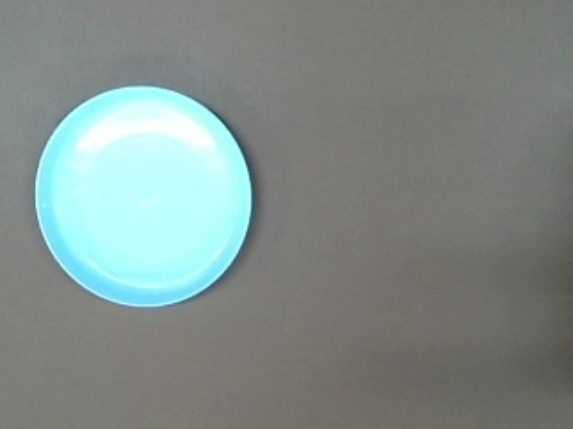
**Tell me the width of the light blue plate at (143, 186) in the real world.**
18.3 centimeters.

